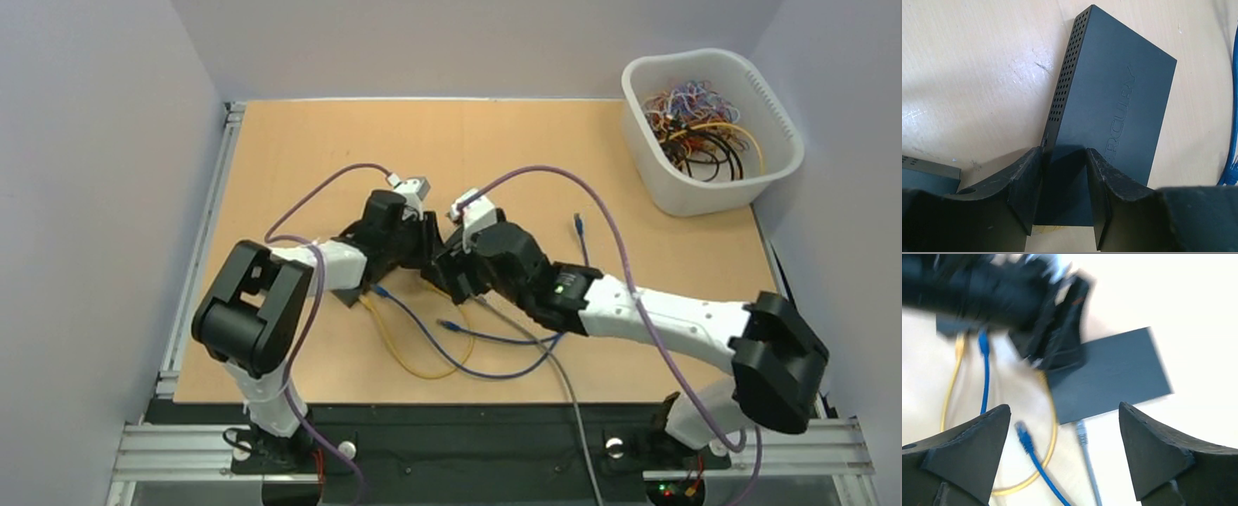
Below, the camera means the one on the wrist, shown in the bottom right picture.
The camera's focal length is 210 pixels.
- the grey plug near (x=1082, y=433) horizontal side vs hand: Right
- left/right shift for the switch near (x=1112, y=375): 6.0 cm to the right
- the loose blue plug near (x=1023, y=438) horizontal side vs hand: Left
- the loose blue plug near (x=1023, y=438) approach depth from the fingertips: 3.7 cm
